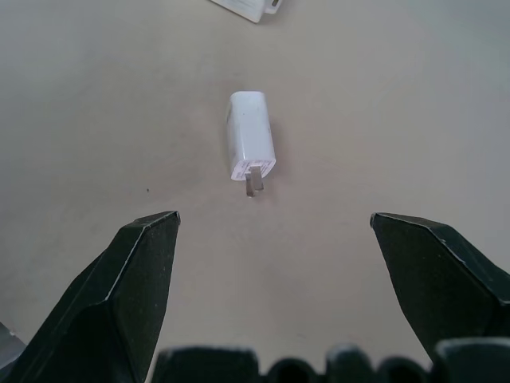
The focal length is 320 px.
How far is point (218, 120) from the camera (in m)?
0.232
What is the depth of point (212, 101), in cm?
23.5
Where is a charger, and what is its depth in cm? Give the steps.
Position in the image: (250, 144)
Edge pixels: (245, 91), (255, 190)
Size in the image = sqrt((255 - 245)^2 + (190 - 91)^2) = 100 px
Actual size ≈ 6.5 cm
Distance from the camera = focal length * actual size / size in the image = 320 * 6.5 / 100 = 20.8 cm
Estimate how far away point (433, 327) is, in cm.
7.2
